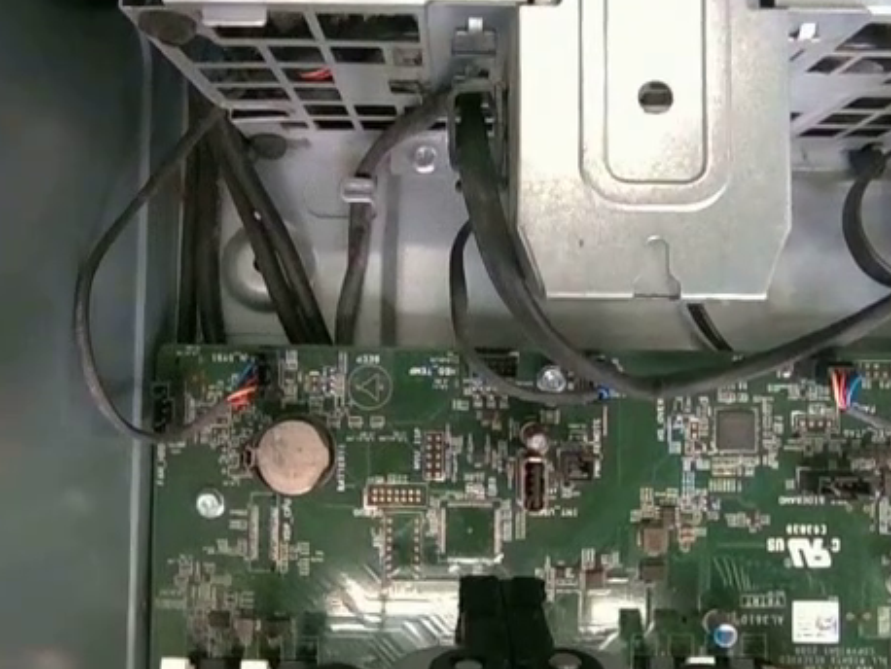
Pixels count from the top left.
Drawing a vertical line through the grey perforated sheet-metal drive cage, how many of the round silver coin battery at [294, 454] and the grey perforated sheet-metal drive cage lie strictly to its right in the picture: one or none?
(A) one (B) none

(B) none

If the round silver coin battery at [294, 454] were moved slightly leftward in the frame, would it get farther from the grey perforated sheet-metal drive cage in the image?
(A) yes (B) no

(A) yes

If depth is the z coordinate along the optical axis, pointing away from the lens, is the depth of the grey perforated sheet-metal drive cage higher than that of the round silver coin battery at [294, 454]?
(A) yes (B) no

(B) no

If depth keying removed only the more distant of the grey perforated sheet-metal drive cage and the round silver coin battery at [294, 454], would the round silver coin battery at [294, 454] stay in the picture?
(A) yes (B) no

(B) no

